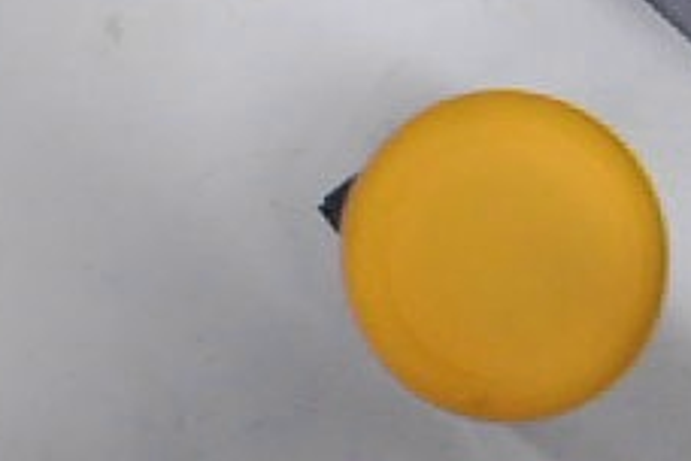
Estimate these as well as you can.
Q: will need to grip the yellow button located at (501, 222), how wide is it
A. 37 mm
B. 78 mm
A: A
